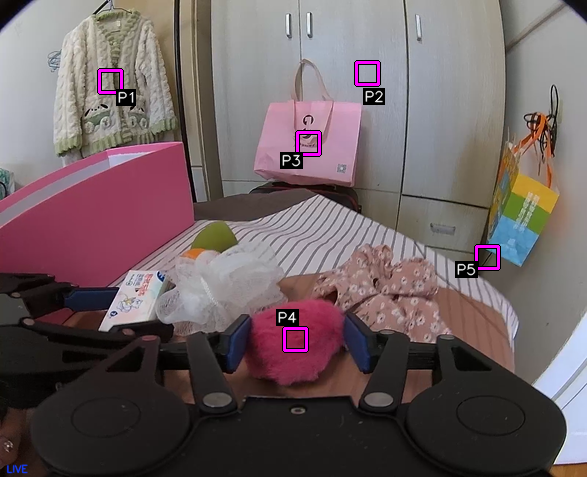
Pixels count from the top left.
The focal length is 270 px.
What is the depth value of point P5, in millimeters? 861 mm
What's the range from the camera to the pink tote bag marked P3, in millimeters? 764 mm
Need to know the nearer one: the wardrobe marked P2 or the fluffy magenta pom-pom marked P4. the fluffy magenta pom-pom
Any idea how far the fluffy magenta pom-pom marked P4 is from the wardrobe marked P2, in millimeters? 883 mm
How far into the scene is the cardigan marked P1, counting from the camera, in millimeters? 709 mm
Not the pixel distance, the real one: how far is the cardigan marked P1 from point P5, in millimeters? 1613 mm
